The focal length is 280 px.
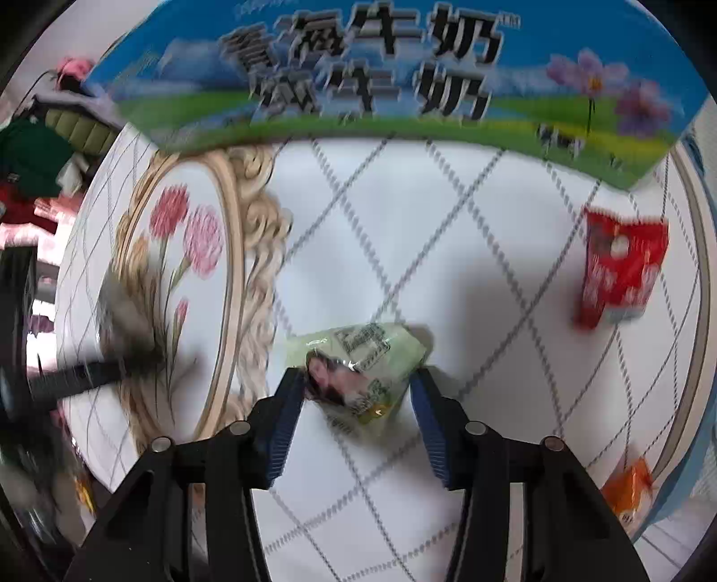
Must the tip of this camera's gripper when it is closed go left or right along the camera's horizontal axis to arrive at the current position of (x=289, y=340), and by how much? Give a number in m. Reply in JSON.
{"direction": "left", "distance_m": 0.035}

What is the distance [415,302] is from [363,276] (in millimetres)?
28

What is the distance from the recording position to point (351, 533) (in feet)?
0.415

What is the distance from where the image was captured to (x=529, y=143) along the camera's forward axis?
0.336 ft

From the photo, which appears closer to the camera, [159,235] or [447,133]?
[447,133]

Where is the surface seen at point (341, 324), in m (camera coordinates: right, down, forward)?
(-0.007, 0.010, 0.133)

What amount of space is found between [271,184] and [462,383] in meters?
0.149

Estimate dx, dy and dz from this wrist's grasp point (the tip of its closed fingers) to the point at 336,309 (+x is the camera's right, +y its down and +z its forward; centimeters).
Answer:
(-1.1, -3.4, 0.5)

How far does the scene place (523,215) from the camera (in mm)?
116

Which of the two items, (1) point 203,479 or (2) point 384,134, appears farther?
(2) point 384,134

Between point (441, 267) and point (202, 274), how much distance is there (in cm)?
13.9

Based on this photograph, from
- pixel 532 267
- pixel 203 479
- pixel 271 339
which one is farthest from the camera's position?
pixel 271 339

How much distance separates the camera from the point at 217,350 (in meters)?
0.150

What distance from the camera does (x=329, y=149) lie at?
141mm

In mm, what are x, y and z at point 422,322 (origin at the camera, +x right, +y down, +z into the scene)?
(30, 8, 124)

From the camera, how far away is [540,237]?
114mm

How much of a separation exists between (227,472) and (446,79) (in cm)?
15.4

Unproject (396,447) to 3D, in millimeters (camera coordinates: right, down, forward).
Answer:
(20, 72, 126)

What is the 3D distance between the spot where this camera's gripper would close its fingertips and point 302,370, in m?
0.028

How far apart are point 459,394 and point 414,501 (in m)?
0.067

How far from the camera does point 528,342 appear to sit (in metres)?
0.112

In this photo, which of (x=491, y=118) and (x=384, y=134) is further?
(x=384, y=134)

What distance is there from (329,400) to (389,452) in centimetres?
4.2

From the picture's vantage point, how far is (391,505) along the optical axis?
12.3 centimetres

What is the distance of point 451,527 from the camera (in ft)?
0.373

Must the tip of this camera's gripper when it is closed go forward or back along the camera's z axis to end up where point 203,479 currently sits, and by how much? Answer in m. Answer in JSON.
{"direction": "back", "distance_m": 0.065}

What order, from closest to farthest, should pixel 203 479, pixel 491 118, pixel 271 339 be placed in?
pixel 203 479, pixel 491 118, pixel 271 339
